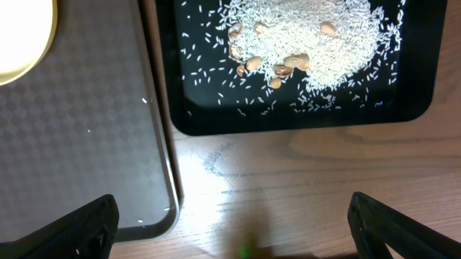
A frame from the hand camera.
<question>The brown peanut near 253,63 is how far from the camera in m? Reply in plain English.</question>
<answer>I'd estimate 0.265 m.</answer>
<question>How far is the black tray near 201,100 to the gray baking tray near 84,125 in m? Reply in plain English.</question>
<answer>Close to 0.146 m.</answer>
